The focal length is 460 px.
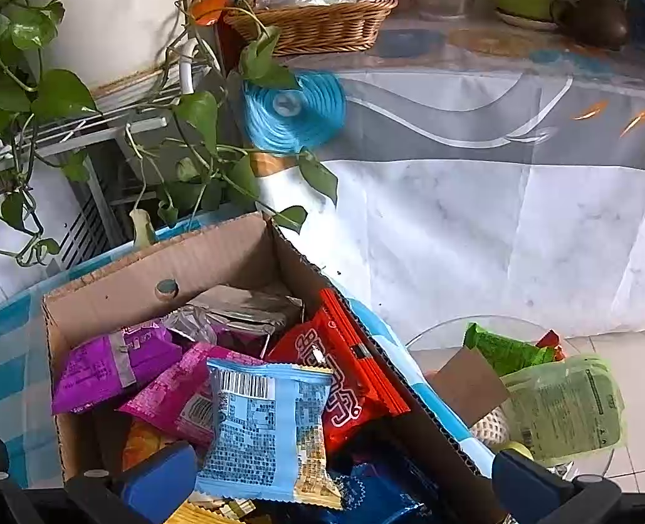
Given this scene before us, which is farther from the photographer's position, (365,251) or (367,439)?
(365,251)

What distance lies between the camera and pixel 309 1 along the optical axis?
44.9cm

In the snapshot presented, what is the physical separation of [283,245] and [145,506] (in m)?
0.283

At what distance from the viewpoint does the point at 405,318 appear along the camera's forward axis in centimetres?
62.4

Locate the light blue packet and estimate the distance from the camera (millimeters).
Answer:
(266, 430), 205 millimeters

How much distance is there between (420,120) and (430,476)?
1.141 ft

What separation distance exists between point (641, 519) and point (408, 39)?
0.555 metres

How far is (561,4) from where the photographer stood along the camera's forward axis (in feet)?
1.731

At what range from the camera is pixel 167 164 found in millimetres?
419

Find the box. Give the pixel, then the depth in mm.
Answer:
(209, 267), 359 mm

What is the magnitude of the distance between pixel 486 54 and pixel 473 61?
0.036 meters

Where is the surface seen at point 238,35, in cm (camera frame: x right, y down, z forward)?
(-9.7, -26.2, 48.6)

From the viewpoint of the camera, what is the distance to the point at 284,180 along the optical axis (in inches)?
19.24

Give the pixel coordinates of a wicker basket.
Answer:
[322, 22]

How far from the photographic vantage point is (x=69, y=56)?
340 millimetres

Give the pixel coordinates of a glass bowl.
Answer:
(598,461)

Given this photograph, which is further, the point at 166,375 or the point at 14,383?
the point at 14,383

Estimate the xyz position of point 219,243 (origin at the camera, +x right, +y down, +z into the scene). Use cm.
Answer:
(-7.9, -1.5, 35.5)

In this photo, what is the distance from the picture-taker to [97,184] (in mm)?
646

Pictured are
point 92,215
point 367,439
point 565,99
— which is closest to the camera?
point 367,439

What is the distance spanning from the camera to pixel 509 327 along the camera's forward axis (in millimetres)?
617

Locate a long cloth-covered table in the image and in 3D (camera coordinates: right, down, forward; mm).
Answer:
(548,179), at (254, -100, 483)
